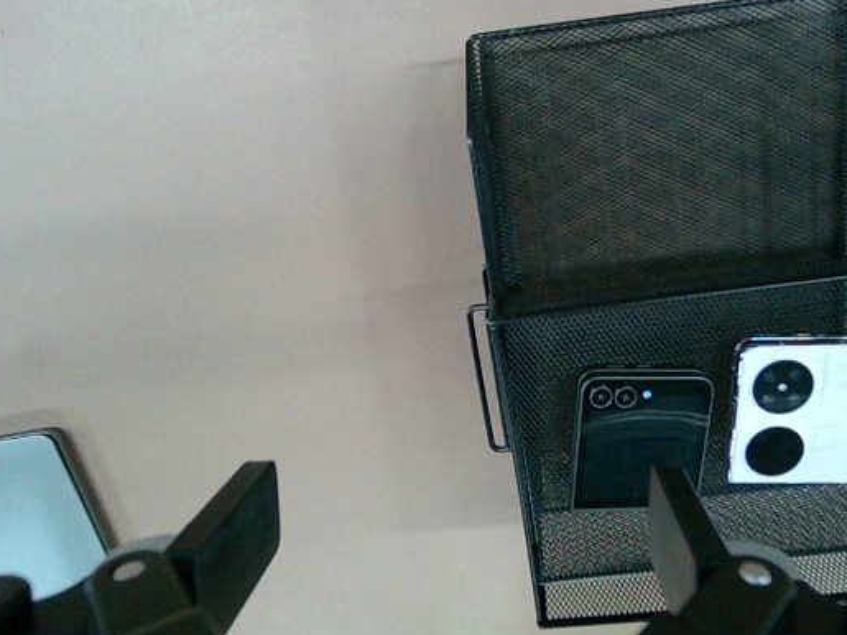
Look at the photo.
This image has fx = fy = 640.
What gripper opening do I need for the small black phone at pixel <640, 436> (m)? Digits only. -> 0.069
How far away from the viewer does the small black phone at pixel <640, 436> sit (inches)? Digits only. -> 13.4
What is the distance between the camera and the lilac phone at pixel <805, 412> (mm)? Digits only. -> 339
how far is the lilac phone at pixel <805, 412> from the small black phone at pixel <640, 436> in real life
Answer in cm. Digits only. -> 8.9
